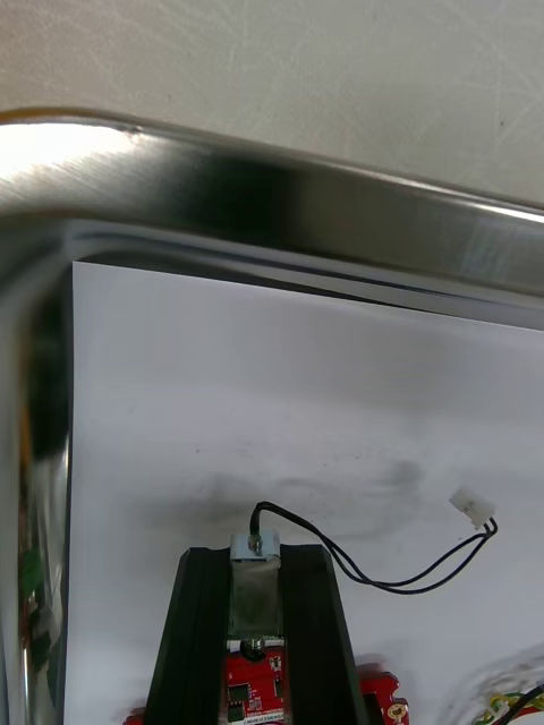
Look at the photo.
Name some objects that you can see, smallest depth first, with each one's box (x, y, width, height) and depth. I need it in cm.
1. silver metal tray: [0, 111, 544, 614]; 5.3 cm
2. white paper sheet: [66, 264, 478, 461]; 9.7 cm
3. red circuit board: [226, 647, 58, 78]; 13.3 cm
4. red circuit board: [358, 668, 51, 57]; 13.7 cm

